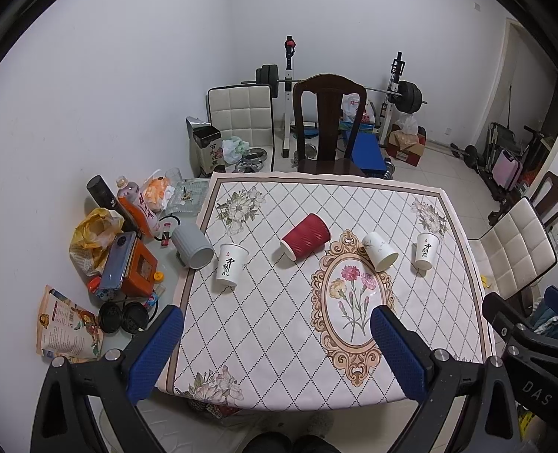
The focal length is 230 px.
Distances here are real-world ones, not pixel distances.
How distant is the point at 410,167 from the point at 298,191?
74.64 inches

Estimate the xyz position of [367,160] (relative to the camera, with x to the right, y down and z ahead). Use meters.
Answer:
(0.707, -0.540, 1.677)

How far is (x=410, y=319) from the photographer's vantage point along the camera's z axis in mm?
465

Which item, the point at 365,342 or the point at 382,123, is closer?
the point at 365,342

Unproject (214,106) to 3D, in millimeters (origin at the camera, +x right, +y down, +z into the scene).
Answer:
(-408, -774, 1274)

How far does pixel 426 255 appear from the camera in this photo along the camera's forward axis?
51.5cm

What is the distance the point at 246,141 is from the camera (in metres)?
1.38

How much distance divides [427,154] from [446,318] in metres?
2.47

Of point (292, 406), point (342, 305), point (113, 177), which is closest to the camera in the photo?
point (292, 406)

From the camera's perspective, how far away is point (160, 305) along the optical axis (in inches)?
19.97

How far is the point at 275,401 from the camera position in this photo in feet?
1.21

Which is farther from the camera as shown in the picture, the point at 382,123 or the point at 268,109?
the point at 382,123

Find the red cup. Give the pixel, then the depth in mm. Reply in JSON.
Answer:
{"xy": [305, 237], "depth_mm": 542}

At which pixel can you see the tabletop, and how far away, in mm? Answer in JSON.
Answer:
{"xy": [273, 351], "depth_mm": 439}

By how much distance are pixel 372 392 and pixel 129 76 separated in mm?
1141

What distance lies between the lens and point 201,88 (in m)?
1.14

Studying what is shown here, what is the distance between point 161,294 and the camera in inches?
20.64

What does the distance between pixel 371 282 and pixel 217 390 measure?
0.45 metres

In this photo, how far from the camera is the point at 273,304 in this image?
509mm
